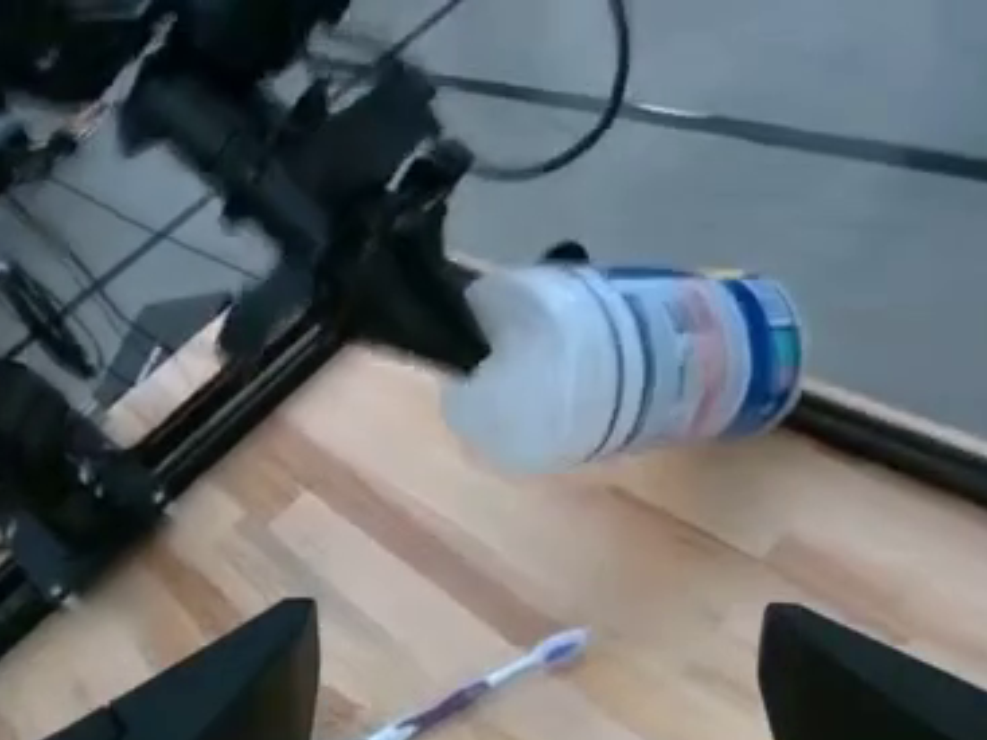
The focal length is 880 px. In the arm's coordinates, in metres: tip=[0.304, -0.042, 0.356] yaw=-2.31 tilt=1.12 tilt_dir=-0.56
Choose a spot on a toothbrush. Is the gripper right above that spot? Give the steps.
Toothbrush: pixel (560, 647)
Where the gripper would land: below the image
Error right in the image ≈ -0.077 m
Error up in the image ≈ 0.219 m
Image right, in the arm's axes = (cos(yaw), sin(yaw)) = (cos(-2.31), sin(-2.31)) = (-0.674, -0.739)
Image up, in the arm's axes = (-sin(yaw), cos(yaw)) = (0.739, -0.674)
Move = error right × image right + error up × image up = -0.077 × (-0.674, -0.739) + 0.219 × (0.739, -0.674) = (0.214, -0.091) m
Target = tip + move = (0.304, -0.042) + (0.214, -0.091) = (0.518, -0.133) m
Length of the move = √(0.214² + (-0.091)²) = 0.233 m
Lined up (within 0.02 m)? 0.233 ≥ 0.02, so no
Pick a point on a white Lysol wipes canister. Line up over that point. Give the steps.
White Lysol wipes canister: pixel (646, 359)
Where the gripper would land: below the image
Error right in the image ≈ 0.012 m
Error up in the image ≈ 0.301 m
Image right, in the arm's axes = (cos(yaw), sin(yaw)) = (cos(-2.31), sin(-2.31)) = (-0.674, -0.739)
Image up, in the arm's axes = (-sin(yaw), cos(yaw)) = (0.739, -0.674)
Move = error right × image right + error up × image up = 0.012 × (-0.674, -0.739) + 0.301 × (0.739, -0.674) = (0.214, -0.212) m
Target = tip + move = (0.304, -0.042) + (0.214, -0.212) = (0.518, -0.254) m
Length of the move = √(0.214² + (-0.212)²) = 0.301 m
Lined up already (within 0.02 m)? 0.301 ≥ 0.02, so no
